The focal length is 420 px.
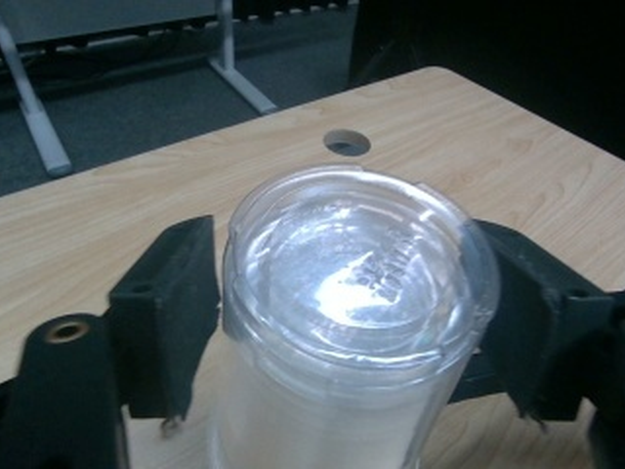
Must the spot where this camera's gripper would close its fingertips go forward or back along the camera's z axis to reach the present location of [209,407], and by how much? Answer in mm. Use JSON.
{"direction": "forward", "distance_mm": 126}

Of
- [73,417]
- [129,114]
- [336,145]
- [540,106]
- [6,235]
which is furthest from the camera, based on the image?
[129,114]

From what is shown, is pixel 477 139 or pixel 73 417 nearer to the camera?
pixel 73 417

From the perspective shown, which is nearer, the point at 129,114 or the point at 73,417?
the point at 73,417

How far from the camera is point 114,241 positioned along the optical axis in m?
0.317

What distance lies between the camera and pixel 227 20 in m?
1.621

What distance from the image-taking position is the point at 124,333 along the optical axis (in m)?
0.070

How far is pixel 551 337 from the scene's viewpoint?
0.241 ft

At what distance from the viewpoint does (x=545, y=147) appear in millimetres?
489

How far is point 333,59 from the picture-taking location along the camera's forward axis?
2023mm

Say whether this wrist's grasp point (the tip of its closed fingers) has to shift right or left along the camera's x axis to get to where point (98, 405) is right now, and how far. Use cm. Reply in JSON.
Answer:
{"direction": "left", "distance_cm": 3.3}

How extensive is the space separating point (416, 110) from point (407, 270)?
0.468m

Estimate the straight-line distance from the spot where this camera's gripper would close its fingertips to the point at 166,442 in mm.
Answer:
174

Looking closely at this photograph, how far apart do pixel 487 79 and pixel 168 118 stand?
3.421 feet

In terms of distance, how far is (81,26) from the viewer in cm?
133.6

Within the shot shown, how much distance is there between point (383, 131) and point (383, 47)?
1.156 m

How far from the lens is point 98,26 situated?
1.370 meters

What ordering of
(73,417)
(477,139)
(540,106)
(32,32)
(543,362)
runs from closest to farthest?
(73,417), (543,362), (477,139), (540,106), (32,32)

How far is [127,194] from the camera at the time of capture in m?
0.355

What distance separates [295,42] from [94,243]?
2.059 meters

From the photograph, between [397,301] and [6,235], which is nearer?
[397,301]

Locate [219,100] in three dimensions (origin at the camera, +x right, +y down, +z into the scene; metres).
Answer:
(-0.359, -0.517, 1.620)

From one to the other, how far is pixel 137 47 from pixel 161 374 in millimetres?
2130

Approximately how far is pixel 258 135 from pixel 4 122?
137.0 centimetres

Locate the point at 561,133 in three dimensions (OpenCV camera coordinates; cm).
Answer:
(29.9, -12.1, 51.6)

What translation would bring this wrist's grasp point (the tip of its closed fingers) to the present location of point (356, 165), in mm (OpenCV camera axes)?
(37, -75, 310)

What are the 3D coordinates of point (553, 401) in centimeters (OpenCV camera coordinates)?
(4.3, 3.0, 7.7)
